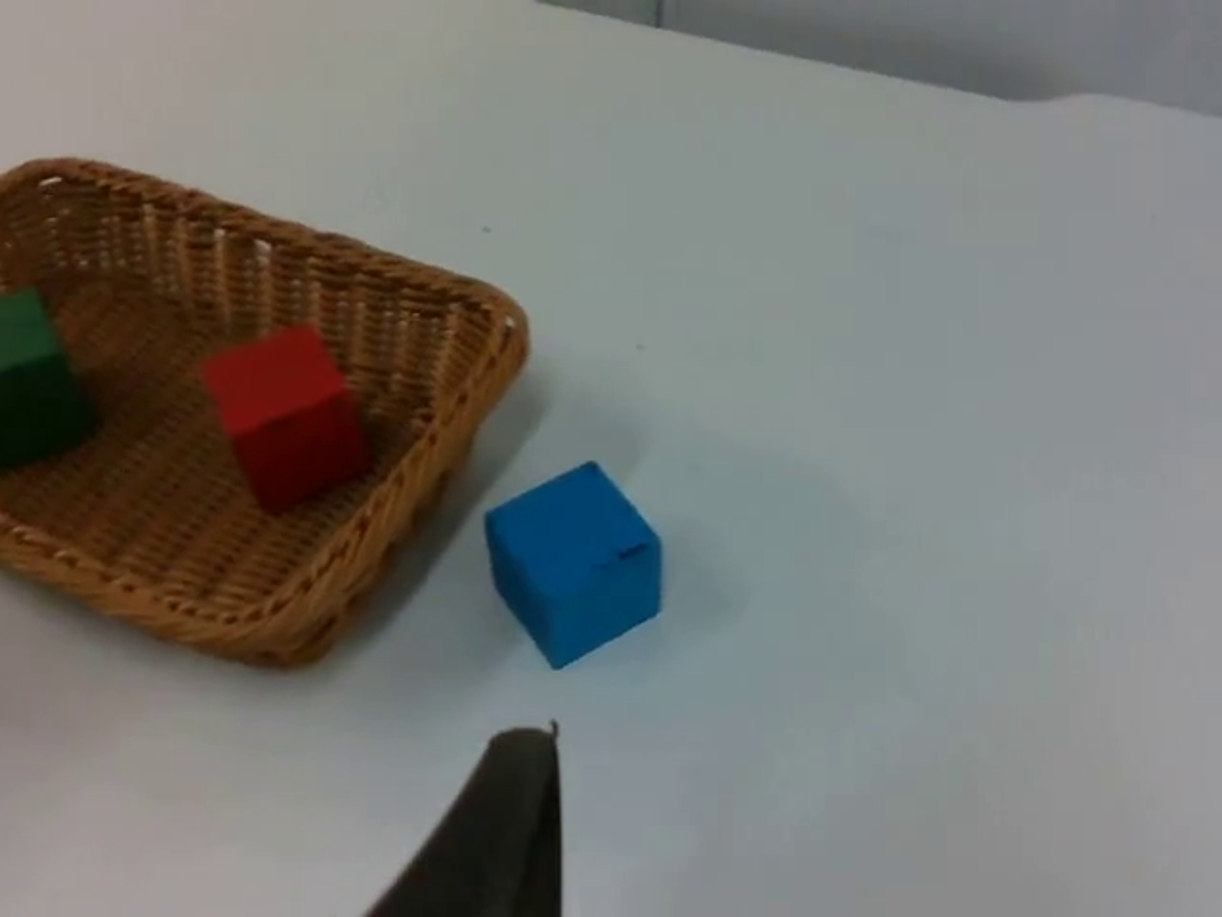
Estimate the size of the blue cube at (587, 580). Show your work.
Physical size ≈ 6.5 cm
Opposite edges: (536, 488), (617, 635)
Apparent size = √((617 - 536)² + (635 - 488)²) = 168 px
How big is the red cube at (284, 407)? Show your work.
Physical size ≈ 6.7 cm
Opposite edges: (254, 341), (323, 490)
Apparent size = √((323 - 254)² + (490 - 341)²) = 164 px
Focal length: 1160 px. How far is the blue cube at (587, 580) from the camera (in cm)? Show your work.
Depth = focal length × physical size / apparent size = 1160 × 6.5 / 168 = 44.9 cm
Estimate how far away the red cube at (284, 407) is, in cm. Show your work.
Depth = focal length × physical size / apparent size = 1160 × 6.7 / 164 = 47.4 cm
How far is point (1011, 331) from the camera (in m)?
0.57
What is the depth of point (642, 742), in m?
0.43
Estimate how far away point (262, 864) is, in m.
0.40
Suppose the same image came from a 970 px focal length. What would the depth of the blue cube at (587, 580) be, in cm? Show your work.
Depth = focal length × physical size / apparent size = 970 × 6.5 / 168 = 37.5 cm
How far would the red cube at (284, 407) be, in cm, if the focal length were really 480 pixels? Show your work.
Depth = focal length × physical size / apparent size = 480 × 6.7 / 164 = 19.6 cm
